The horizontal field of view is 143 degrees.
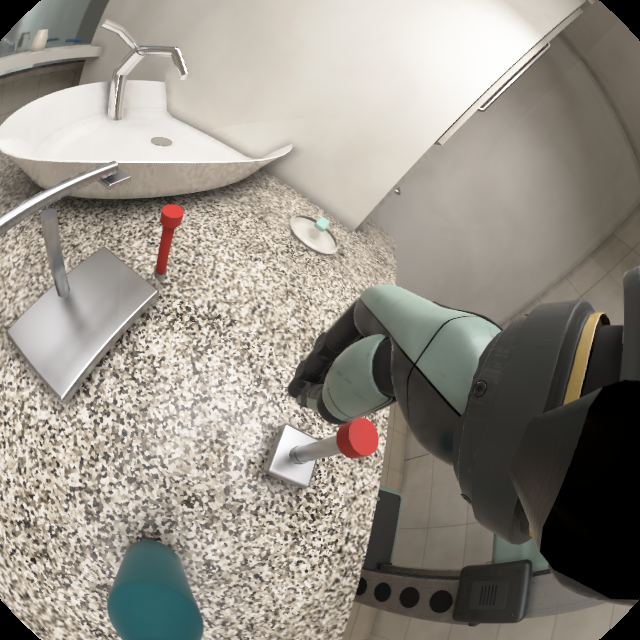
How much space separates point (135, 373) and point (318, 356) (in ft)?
0.790

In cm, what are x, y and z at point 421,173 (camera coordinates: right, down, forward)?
(50.9, -73.5, 107.0)

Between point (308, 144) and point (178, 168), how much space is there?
49.4 centimetres

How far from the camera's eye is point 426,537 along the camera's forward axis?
38.07 inches

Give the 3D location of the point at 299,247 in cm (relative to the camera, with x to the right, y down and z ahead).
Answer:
(-4.9, -17.3, 59.2)

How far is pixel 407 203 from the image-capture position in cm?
119.5

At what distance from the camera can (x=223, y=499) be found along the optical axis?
227 millimetres

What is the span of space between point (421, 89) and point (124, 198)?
0.784 m

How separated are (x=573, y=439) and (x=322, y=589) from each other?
0.394 m

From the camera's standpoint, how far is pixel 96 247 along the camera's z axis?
0.286 m

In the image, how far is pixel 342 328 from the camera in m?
0.150

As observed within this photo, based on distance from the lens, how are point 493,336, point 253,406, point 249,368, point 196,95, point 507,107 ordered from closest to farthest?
point 493,336 < point 253,406 < point 249,368 < point 196,95 < point 507,107

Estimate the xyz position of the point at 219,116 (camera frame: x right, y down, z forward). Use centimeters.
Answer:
(-34.5, -69.9, 63.6)

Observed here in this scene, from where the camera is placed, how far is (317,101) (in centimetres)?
56.6

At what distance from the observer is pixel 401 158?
0.630m

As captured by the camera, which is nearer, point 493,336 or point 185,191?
point 493,336

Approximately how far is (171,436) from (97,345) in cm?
13.6

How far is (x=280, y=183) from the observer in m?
0.752

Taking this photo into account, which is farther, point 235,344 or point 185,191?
point 185,191

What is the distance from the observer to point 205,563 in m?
0.167

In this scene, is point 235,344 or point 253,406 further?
point 235,344

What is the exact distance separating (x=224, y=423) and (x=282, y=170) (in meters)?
0.771

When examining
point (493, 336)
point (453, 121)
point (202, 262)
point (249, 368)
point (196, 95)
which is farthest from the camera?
point (196, 95)
